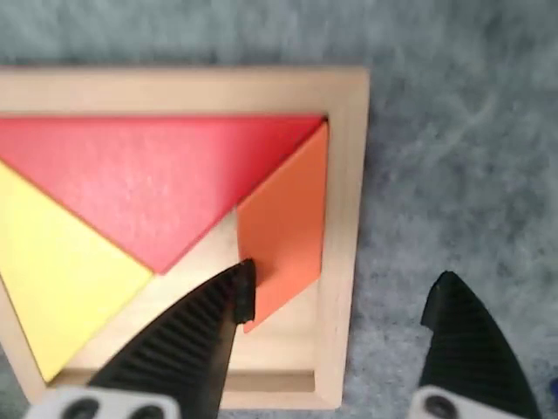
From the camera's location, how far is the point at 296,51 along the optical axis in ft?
0.327

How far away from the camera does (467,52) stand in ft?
0.324

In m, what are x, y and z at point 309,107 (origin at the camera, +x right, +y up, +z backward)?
(0.006, 0.026, -0.101)

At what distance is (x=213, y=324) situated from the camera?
0.319ft

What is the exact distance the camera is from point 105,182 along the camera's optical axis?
0.114 metres

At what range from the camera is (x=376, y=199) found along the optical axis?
0.118 meters

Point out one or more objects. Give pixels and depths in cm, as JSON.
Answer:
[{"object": "yellow triangle", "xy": [61, 271], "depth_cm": 12.9}, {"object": "red triangle", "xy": [158, 175], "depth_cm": 11.2}, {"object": "orange parallelogram", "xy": [288, 210], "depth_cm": 11.4}]

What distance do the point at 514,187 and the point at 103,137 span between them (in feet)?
0.385

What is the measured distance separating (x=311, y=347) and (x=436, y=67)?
0.332ft

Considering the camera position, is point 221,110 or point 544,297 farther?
point 544,297

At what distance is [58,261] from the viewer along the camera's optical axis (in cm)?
12.7

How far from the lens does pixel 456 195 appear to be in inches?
4.60

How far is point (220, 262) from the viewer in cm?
13.0

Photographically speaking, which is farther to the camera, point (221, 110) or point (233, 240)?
point (233, 240)

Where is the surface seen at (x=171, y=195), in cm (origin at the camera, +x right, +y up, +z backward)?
(-3.4, 0.4, -11.4)

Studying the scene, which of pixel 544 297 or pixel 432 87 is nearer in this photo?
pixel 432 87

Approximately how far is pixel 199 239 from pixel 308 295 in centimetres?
4.1

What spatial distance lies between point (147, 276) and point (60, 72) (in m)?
0.064
